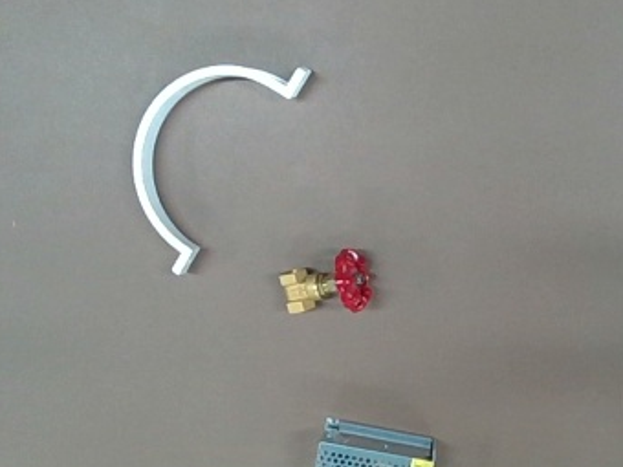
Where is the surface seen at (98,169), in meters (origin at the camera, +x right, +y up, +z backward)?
(-0.178, 0.053, -0.634)

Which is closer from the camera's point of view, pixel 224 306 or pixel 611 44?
pixel 611 44

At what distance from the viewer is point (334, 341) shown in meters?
0.62

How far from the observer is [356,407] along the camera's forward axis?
0.62 metres

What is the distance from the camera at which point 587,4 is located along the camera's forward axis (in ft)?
1.81

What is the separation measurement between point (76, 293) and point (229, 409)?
0.17 m

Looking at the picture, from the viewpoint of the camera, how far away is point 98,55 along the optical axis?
0.62 m

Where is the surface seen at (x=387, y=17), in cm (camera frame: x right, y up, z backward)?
(6.2, 17.2, -57.9)

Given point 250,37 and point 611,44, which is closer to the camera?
point 611,44

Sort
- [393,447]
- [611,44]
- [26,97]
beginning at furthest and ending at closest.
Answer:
[26,97] → [393,447] → [611,44]

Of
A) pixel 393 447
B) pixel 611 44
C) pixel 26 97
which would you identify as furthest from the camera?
pixel 26 97

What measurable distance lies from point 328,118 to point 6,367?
1.210 feet

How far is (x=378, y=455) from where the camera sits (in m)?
0.59

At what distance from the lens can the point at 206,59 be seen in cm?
60.7

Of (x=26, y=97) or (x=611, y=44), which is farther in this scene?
(x=26, y=97)

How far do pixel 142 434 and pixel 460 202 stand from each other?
35.6 cm

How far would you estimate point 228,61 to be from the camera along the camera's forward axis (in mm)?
605

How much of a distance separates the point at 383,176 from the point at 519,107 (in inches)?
4.88

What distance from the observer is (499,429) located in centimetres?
60.2

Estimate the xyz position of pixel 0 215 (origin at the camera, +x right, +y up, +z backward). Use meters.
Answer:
(-0.266, 0.014, -0.653)

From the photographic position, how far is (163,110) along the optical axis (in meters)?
0.60

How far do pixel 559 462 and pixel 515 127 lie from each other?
296 millimetres

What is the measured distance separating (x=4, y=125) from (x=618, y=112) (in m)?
0.51
